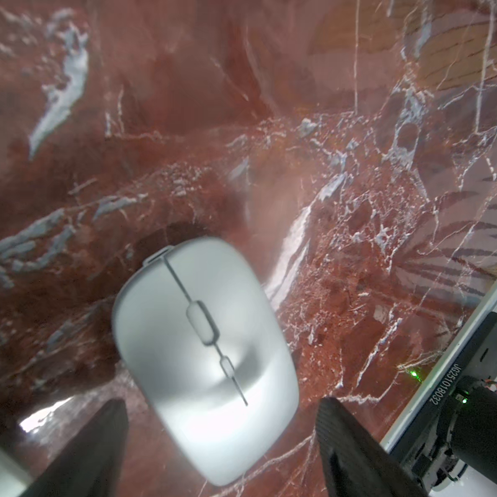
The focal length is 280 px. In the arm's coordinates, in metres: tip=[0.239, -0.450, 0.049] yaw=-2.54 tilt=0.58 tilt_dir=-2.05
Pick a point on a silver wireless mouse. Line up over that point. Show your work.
Silver wireless mouse: pixel (200, 341)
Going straight down, the gripper lands at: (212, 398)
Gap right in the picture ≈ -0.004 m
Gap up in the picture ≈ 0.021 m
Picture right, in the arm's axes = (cos(yaw), sin(yaw)) = (cos(-2.54), sin(-2.54)) = (-0.824, -0.566)
Picture up, in the arm's axes = (-sin(yaw), cos(yaw)) = (0.566, -0.824)
Move = gap right * picture right + gap up * picture up = -0.004 * (-0.824, -0.566) + 0.021 * (0.566, -0.824) = (0.015, -0.015) m
New position = tip + move = (0.239, -0.450) + (0.015, -0.015) = (0.254, -0.465) m
Length of the move = sqrt(0.015^2 + (-0.015)^2) = 0.021 m
Lined up before moving (within 0.02 m)? 0.021 >= 0.02, so no
